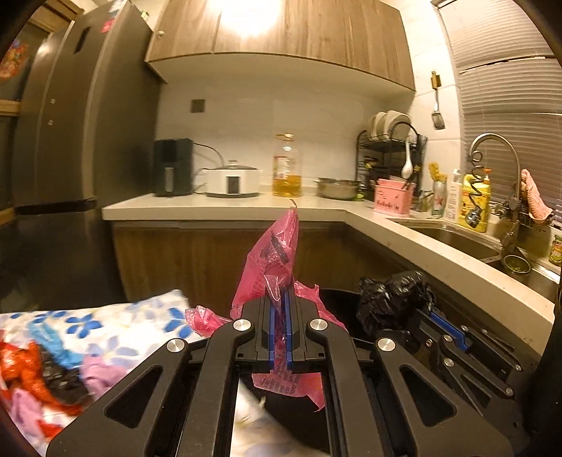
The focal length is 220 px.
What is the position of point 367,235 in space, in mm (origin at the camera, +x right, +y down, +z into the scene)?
(269, 15, 629)

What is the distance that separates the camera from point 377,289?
14.9 centimetres

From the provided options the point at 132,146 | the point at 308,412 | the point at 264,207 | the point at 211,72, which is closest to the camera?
the point at 308,412

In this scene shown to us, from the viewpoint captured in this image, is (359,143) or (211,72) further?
(359,143)

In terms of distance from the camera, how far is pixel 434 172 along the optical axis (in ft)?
2.665

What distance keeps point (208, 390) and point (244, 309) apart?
0.047 m

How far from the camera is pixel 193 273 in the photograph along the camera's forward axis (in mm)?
805

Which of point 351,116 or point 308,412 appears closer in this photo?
point 308,412

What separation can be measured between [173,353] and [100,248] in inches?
35.35

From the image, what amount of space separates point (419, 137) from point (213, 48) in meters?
1.175

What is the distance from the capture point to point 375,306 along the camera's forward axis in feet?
0.476

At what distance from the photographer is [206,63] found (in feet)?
2.780

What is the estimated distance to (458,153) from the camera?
0.715m

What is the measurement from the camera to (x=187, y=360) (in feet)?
0.198

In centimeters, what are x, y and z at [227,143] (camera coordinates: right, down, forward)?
(-31.1, -51.7, 120.4)

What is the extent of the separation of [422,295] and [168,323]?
1.387 feet

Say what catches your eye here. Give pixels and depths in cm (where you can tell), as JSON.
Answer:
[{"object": "crumpled pink plastic bag", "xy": [272, 260], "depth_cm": 10.5}, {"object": "flowered table", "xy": [116, 323], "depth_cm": 31.9}, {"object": "fridge", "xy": [70, 158]}, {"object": "black bag", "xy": [393, 299], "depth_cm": 13.0}]

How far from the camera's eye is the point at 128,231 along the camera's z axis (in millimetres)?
720
